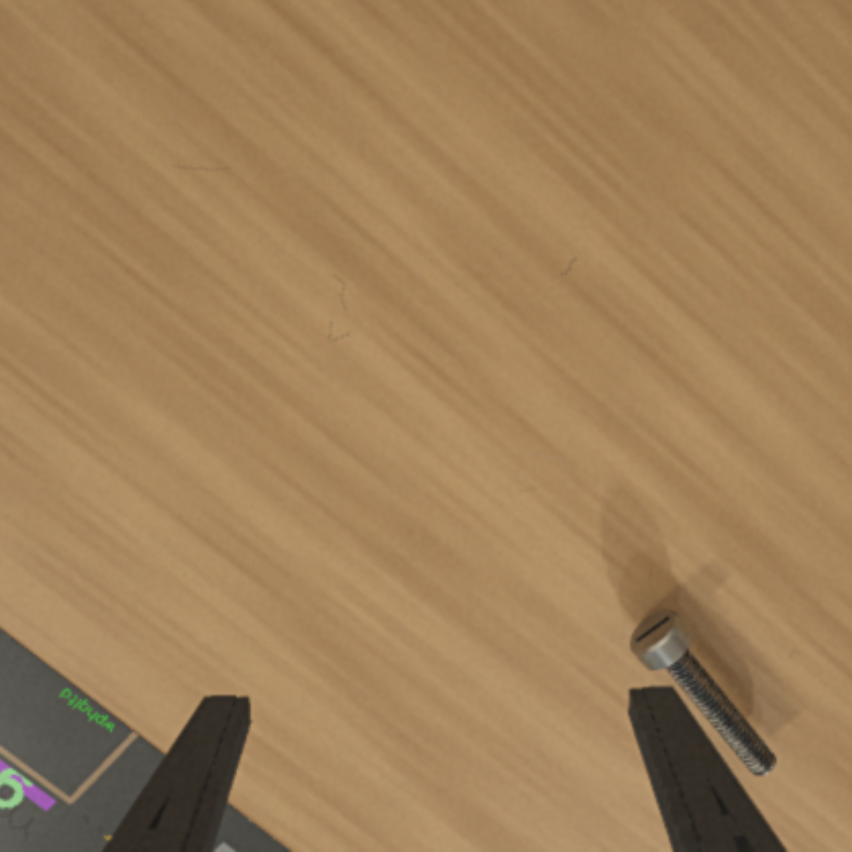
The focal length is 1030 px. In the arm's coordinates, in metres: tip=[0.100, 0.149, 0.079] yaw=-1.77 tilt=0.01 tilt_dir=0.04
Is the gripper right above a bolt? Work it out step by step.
Bolt: pixel (698, 685)
Where the gripper would land: (438, 445)
Offset right in the picture ≈ 0.065 m
Offset up in the picture ≈ -0.061 m
Picture right, in the arm's axes = (cos(yaw), sin(yaw)) = (cos(-1.77), sin(-1.77)) = (-0.198, -0.980)
Picture up, in the arm's axes = (-sin(yaw), cos(yaw)) = (0.980, -0.198)
Move = offset right × picture right + offset up × picture up = 0.065 × (-0.198, -0.980) + (-0.061) × (0.980, -0.198) = (-0.073, -0.052) m
Goal = tip + move = (0.100, 0.149) + (-0.073, -0.052) = (0.027, 0.097) m
Distance to move = √((-0.073)² + (-0.052)²) = 0.090 m
Lined up (within 0.02 m)? 0.090 ≥ 0.02, so no
